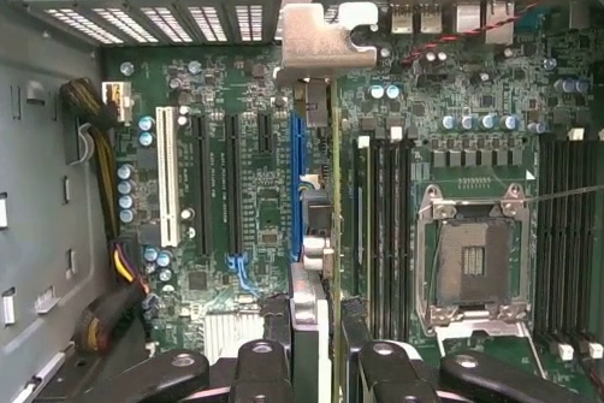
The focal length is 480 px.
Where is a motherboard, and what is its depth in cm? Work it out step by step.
Location: (453, 137)
Endpoints: (118, 169), (598, 204)
Apparent size = √((598 − 118)² + (204 − 169)²) = 481 px
Real size ≈ 31.3 cm
Distance = focal length × real size ÷ apparent size = 480 × 31.3 ÷ 481 = 31.2 cm
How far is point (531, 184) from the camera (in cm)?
31.1
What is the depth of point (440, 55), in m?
0.288
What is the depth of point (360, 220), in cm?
30.6
